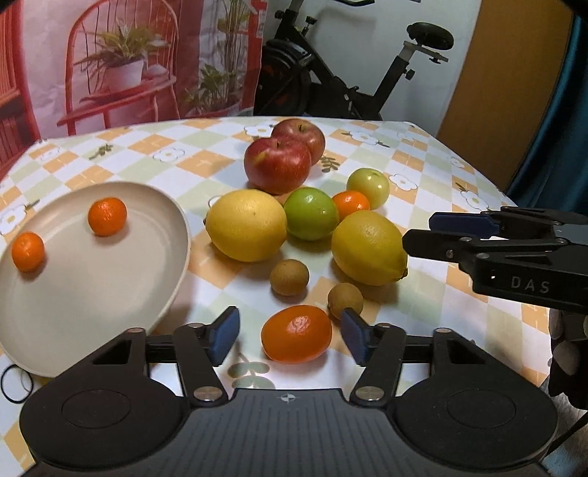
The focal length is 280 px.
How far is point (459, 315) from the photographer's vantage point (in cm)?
20.8

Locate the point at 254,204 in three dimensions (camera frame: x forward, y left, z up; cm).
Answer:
(19.1, 2.3, 3.1)

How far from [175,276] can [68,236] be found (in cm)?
13.5

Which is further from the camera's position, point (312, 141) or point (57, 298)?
point (312, 141)

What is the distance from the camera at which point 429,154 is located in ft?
1.49

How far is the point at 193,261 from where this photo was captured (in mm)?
213

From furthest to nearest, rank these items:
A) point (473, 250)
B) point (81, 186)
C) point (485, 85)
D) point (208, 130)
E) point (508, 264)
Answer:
1. point (485, 85)
2. point (208, 130)
3. point (81, 186)
4. point (473, 250)
5. point (508, 264)

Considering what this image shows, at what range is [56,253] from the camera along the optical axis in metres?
0.18

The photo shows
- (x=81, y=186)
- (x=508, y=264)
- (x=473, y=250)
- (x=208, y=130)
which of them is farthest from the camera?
(x=208, y=130)

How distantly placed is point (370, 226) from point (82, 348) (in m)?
0.22

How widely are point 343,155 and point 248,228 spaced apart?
254 mm

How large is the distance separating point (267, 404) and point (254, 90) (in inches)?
55.33

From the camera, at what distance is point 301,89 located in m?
1.20

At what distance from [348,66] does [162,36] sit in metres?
1.00

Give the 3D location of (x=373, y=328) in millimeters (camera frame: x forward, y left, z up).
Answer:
(105, -35, -33)

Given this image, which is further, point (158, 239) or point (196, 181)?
point (196, 181)

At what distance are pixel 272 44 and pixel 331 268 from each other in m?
1.34

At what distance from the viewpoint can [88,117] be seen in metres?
0.57

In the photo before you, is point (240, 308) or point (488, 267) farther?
point (240, 308)

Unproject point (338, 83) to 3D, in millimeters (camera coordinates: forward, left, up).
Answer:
(988, -212, 691)

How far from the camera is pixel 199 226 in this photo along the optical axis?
0.24m

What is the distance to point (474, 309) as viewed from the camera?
214 mm

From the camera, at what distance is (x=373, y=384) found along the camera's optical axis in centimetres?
6.2
